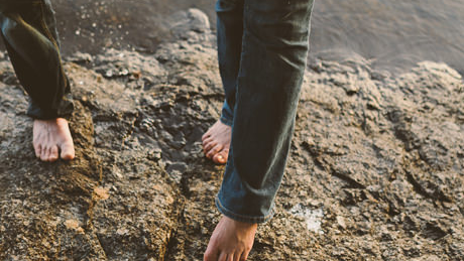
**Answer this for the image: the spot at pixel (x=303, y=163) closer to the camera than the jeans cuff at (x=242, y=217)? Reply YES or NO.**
NO

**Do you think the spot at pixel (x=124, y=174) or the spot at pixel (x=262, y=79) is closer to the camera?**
Comparing the spot at pixel (x=124, y=174) with the spot at pixel (x=262, y=79), the nearer to the camera is the spot at pixel (x=262, y=79).

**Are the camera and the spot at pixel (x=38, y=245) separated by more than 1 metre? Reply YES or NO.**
YES

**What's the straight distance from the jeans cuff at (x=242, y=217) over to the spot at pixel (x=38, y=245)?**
The segment joining the jeans cuff at (x=242, y=217) and the spot at pixel (x=38, y=245) has a length of 0.64 metres.

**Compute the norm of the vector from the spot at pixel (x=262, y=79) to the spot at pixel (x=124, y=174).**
The vector from the spot at pixel (x=262, y=79) to the spot at pixel (x=124, y=174) has a length of 0.74 metres.

